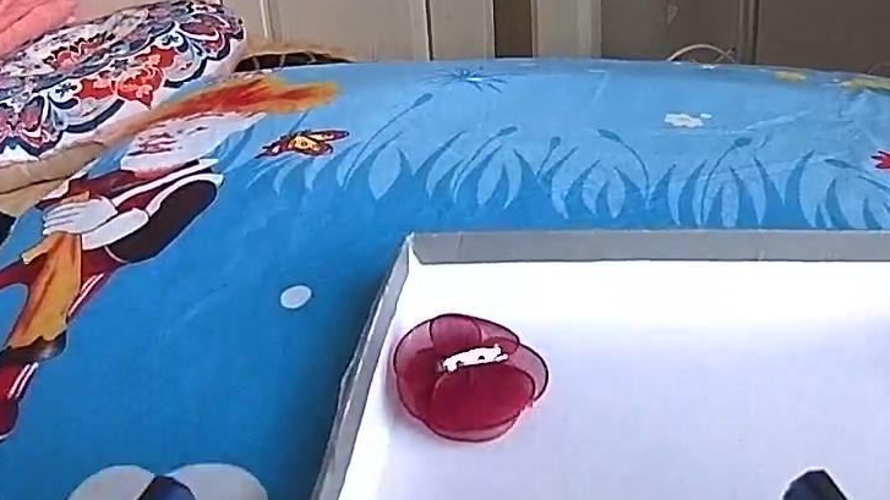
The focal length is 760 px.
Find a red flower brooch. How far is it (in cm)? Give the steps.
Position in the image: (470, 378)
Opposite edges: (416, 425), (506, 329)
Span in pixels = sqrt((506 - 416)^2 + (425 - 329)^2) = 132 px
Real span: about 4.0 cm
Distance = focal length * real span / span in pixels = 760 * 4.0 / 132 = 23.0 cm
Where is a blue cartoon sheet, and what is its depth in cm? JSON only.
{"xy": [274, 259], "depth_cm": 31.3}
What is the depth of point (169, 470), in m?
0.219
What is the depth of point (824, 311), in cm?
24.9
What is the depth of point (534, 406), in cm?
22.8
